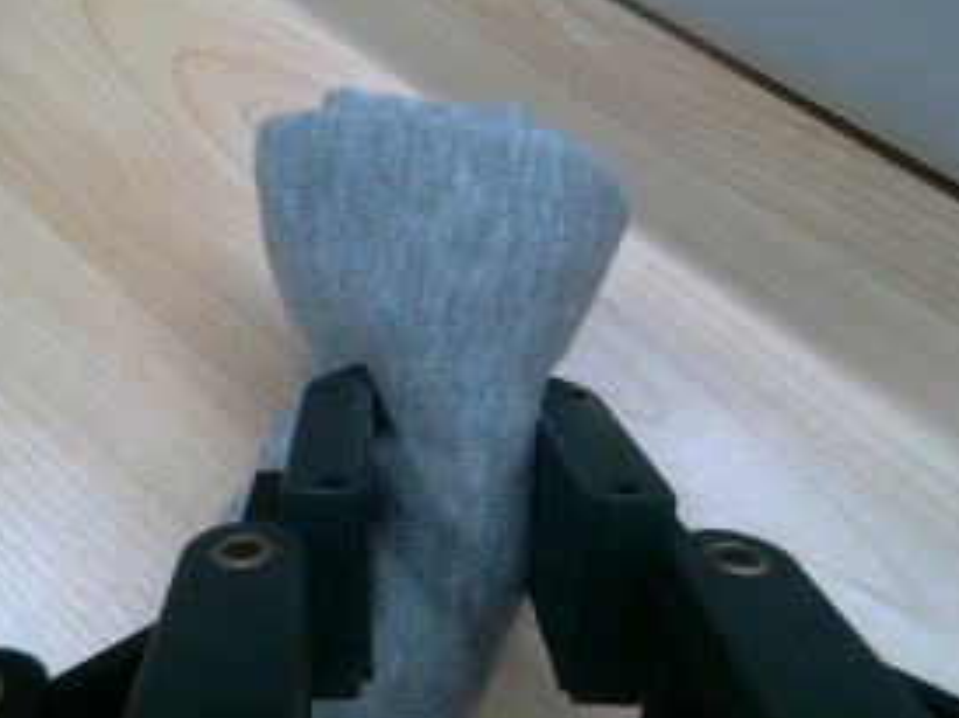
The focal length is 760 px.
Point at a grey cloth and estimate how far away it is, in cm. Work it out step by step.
Pixel: (446, 222)
Edge pixels: (432, 103), (493, 656)
Apparent size = √((493 - 432)² + (656 - 103)²) = 556 px
Physical size ≈ 6.3 cm
Depth = focal length · physical size / apparent size = 760 · 6.3 / 556 = 8.6 cm
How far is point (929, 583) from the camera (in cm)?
11.9
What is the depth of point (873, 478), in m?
0.12
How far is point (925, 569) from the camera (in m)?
0.12
